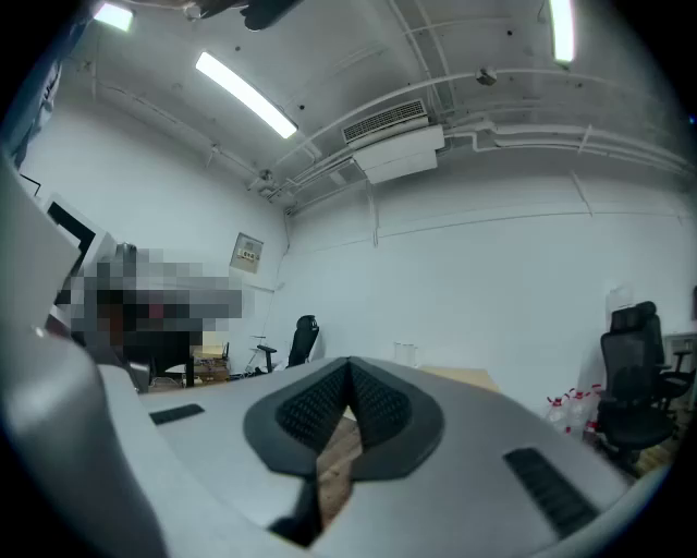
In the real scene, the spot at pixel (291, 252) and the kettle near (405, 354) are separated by 2.2 m, point to point.
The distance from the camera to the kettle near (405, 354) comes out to 0.9 m.
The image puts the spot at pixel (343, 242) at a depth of 2.0 m.
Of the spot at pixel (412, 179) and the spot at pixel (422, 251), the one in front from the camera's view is the spot at pixel (422, 251).
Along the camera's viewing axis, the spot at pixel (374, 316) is 1.6 m out.
